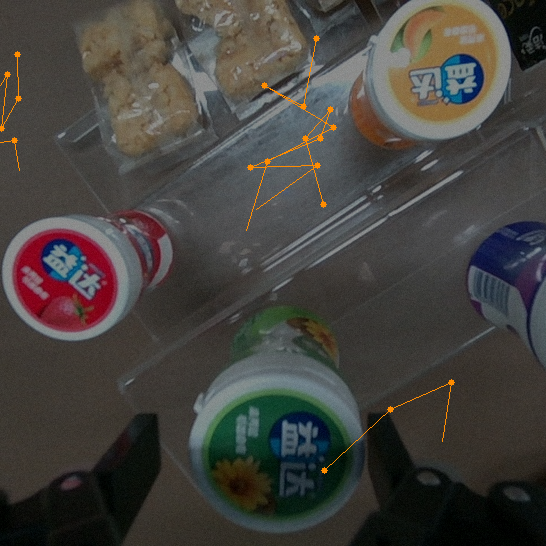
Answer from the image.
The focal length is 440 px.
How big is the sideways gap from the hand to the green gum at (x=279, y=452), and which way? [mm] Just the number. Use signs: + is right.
5
